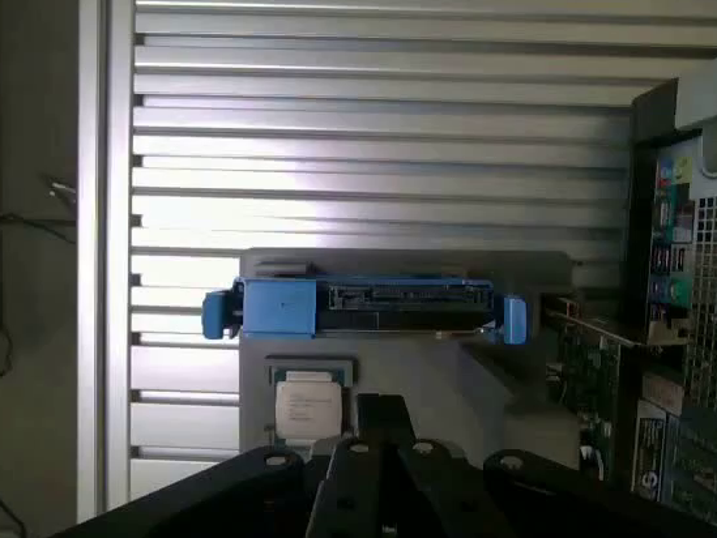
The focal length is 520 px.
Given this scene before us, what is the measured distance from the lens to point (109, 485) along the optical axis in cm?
34.9

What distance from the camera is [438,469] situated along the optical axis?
0.10 meters

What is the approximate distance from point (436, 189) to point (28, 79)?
1.15 m

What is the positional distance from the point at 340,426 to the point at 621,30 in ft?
1.03

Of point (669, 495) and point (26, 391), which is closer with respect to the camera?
point (669, 495)

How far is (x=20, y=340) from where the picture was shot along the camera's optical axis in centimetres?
115.4

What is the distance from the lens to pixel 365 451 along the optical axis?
109mm

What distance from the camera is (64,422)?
3.820 feet

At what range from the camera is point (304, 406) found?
0.33m

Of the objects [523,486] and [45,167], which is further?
[45,167]

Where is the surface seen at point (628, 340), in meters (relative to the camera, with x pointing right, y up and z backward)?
(0.120, -0.032, -0.232)

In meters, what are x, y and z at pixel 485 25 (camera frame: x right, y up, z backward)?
(0.082, 0.158, -0.335)

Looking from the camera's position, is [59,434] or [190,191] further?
[59,434]

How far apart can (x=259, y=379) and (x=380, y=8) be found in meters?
0.26

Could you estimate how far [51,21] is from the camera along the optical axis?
109.2 centimetres

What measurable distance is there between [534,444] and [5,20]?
4.524 ft

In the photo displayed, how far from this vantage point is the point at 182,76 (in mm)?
334

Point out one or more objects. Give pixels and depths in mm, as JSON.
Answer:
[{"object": "cpu", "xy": [311, 409], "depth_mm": 326}]
